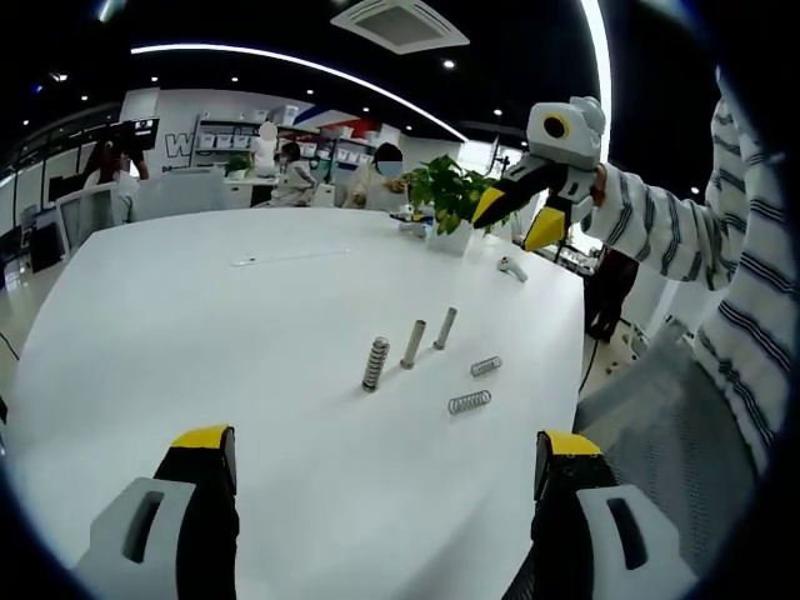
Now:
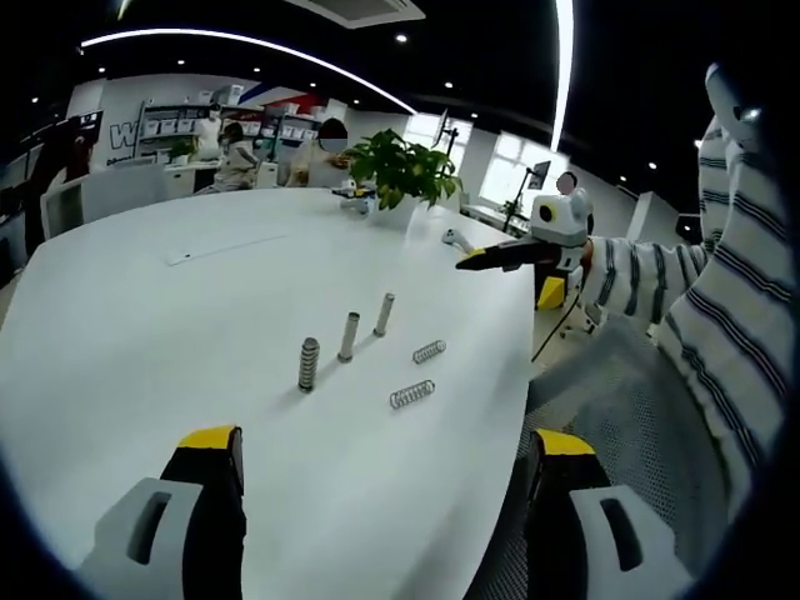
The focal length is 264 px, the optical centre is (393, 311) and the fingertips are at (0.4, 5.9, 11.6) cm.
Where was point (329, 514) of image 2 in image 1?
[378, 515]
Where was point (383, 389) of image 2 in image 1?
[441, 396]
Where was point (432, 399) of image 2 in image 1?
[488, 409]
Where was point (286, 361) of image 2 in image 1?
[349, 362]
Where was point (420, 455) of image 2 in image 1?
[473, 460]
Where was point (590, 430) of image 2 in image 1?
[630, 451]
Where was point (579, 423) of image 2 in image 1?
[620, 444]
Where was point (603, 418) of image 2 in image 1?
[644, 438]
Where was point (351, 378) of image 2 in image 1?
[411, 383]
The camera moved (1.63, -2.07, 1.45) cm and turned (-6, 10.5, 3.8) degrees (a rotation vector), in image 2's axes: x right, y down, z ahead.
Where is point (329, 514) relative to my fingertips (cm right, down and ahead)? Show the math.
Match in image 1: (378, 515)
Lens distortion: too large to triangulate
Estimated depth: about 14.3 cm
Right of the camera: about -4.6 cm
Down from the camera: about 14.4 cm
Offset = (right, down, depth) - fingertips = (-4.6, 14.4, 14.3) - (0.4, 5.9, 11.6) = (-5.0, 8.5, 2.7) cm
Between the fingers? no
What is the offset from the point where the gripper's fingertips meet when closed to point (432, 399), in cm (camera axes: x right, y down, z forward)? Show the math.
Match in image 1: (488, 409)
Lens distortion: too large to triangulate
Estimated depth: about 27.0 cm
Right of the camera: about 4.2 cm
Down from the camera: about 9.4 cm
Offset = (right, down, depth) - fingertips = (4.2, 9.4, 27.0) - (0.4, 5.9, 11.6) = (3.8, 3.5, 15.4) cm
Between the fingers? no
